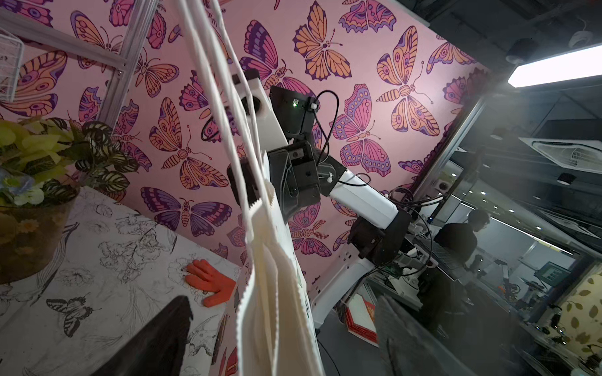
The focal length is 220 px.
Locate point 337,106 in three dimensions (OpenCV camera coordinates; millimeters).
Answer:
(111, -238, 698)

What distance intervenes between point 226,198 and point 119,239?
0.313 metres

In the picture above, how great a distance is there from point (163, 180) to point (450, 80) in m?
0.961

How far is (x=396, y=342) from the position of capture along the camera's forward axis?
0.087 metres

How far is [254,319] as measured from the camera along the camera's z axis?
6.8cm

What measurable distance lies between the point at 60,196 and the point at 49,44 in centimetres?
30.2

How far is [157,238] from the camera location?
0.665m

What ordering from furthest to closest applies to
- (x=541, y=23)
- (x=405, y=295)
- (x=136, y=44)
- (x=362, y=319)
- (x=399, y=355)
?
(x=541, y=23)
(x=405, y=295)
(x=362, y=319)
(x=136, y=44)
(x=399, y=355)

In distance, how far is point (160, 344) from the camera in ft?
0.222

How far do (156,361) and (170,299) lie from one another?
58.1cm

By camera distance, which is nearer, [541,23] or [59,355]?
[59,355]

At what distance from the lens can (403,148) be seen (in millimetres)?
748

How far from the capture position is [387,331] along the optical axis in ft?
0.304

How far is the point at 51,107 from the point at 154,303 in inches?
20.29

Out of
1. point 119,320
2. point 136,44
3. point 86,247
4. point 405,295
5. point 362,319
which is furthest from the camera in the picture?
point 405,295

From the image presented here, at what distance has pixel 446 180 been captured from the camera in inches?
28.87

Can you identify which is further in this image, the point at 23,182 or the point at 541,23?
the point at 541,23

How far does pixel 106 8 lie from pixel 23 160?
42.4cm

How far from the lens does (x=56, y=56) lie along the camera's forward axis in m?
0.464

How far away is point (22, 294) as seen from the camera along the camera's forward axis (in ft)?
1.242

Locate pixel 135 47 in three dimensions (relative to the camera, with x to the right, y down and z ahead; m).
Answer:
(-0.484, -0.387, 0.613)

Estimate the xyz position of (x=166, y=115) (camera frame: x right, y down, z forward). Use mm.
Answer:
(-429, -217, 681)

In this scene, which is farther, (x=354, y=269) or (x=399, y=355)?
(x=354, y=269)
